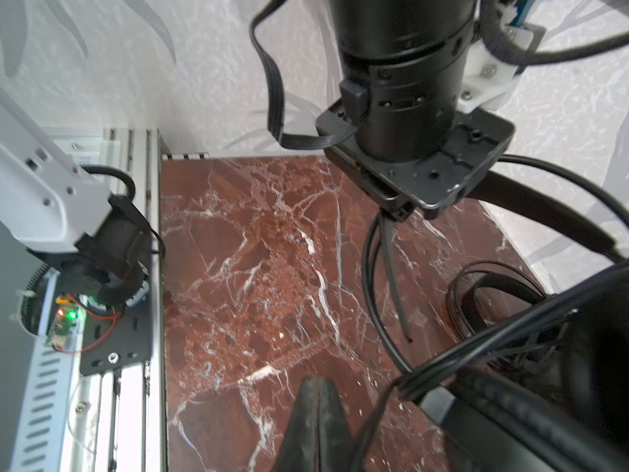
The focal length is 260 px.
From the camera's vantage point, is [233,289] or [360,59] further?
[233,289]

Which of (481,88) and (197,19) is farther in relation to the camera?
(197,19)

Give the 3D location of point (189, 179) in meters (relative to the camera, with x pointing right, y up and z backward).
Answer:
(-0.233, 0.098, -0.494)

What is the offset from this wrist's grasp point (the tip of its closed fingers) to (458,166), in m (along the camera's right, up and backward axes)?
(0.078, 0.085, -0.047)

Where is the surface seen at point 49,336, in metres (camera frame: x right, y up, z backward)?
(-0.312, -0.111, -0.311)

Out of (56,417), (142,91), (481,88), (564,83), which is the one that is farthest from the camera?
(564,83)

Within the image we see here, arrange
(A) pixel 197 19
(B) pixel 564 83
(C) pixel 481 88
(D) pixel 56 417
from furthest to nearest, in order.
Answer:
1. (B) pixel 564 83
2. (A) pixel 197 19
3. (D) pixel 56 417
4. (C) pixel 481 88

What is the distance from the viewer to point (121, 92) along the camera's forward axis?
47.2cm

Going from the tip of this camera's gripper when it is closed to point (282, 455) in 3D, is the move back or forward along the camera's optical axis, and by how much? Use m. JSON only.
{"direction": "back", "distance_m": 0.032}

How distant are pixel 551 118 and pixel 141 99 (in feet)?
2.64

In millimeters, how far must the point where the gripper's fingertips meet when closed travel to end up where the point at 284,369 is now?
293

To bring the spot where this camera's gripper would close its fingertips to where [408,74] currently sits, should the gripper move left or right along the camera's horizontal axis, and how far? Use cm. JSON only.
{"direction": "right", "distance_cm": 4.0}

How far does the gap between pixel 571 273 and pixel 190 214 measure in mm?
752

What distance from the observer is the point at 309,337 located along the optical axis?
1.277 ft

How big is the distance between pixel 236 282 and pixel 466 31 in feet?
1.25

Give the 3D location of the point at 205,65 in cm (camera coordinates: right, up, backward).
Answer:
(-19.6, 28.6, -48.0)

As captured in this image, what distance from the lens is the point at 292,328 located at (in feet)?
1.28

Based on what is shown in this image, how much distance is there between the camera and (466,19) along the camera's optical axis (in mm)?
103

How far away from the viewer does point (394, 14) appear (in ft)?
0.32

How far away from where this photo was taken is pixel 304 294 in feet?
1.39

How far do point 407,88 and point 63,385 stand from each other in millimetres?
428

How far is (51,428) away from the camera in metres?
0.28

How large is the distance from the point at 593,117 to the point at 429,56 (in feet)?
2.03

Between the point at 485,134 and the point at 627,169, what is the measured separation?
0.55 meters

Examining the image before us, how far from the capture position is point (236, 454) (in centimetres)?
30.1

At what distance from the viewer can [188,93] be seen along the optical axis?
50.7 centimetres

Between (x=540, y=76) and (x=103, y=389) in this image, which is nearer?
(x=103, y=389)
